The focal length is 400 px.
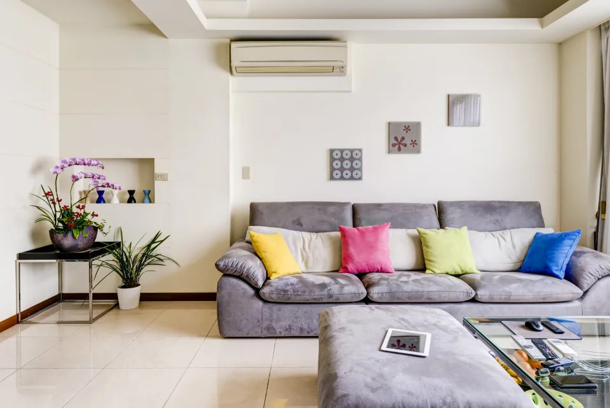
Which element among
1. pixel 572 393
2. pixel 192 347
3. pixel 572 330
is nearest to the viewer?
pixel 572 393

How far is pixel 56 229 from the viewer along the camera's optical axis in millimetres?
3287

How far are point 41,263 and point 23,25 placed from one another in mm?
2023

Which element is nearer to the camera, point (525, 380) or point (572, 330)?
point (525, 380)

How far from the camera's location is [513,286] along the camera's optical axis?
9.33ft

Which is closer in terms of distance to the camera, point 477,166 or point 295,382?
point 295,382

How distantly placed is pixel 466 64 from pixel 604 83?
1.15 meters

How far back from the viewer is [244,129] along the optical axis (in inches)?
153

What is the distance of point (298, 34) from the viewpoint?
11.8 ft

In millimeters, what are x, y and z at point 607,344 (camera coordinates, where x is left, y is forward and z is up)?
(-1507, 1977, -699)

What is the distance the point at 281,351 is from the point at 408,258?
4.32 feet

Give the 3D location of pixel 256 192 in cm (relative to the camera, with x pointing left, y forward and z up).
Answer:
(48, 390, 11)

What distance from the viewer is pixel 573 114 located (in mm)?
3701

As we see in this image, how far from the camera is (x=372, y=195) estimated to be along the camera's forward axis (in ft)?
12.8

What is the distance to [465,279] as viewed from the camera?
3.03 m

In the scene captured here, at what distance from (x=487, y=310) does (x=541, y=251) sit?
0.70 metres

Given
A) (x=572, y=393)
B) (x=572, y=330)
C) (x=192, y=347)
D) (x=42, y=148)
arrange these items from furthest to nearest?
(x=42, y=148) → (x=192, y=347) → (x=572, y=330) → (x=572, y=393)

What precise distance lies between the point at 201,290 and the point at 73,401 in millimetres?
1775

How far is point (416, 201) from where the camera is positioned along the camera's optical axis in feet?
12.8

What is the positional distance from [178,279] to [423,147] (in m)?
2.69

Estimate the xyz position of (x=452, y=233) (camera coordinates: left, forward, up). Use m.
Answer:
(-1.20, 3.23, -0.24)

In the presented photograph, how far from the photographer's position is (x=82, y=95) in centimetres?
376

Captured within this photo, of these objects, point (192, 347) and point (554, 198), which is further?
point (554, 198)
